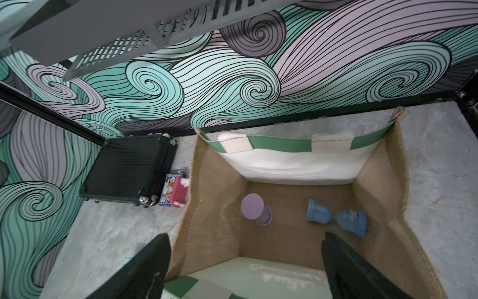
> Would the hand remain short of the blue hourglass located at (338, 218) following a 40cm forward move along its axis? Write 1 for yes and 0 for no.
0
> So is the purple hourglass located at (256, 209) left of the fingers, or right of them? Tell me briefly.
Right!
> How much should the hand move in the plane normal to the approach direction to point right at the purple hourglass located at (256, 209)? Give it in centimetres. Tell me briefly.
Move 2.3cm to the right and 14.3cm down.
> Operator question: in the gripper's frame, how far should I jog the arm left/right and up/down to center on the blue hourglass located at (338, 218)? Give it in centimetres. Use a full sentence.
It's 18.2cm to the right and 16.7cm down in the gripper's frame.
